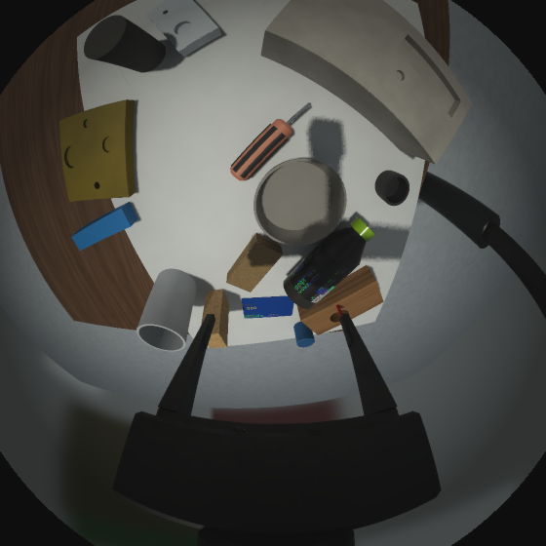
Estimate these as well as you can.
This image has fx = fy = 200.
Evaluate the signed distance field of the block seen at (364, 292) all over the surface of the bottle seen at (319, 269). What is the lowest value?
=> 2.4 centimeters
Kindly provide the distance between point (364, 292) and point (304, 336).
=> 13.3 centimeters
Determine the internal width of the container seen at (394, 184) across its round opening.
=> 3.4 centimeters
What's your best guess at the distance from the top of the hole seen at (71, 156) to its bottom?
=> 0.5 centimeters
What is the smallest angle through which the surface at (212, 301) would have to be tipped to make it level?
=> 90 degrees
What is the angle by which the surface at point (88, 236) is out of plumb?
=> 90 degrees
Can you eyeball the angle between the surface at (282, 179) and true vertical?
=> 90 degrees
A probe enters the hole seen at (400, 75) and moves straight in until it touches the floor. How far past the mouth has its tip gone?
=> 0.4 centimeters
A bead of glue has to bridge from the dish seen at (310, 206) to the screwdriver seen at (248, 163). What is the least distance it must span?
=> 0.9 centimeters
